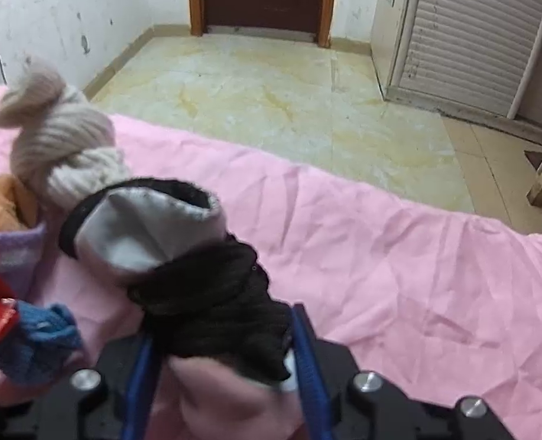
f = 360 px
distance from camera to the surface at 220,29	220.1 cm.
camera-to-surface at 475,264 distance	15.7 cm.
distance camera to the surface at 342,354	9.2 cm.
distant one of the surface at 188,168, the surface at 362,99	The surface at 362,99.
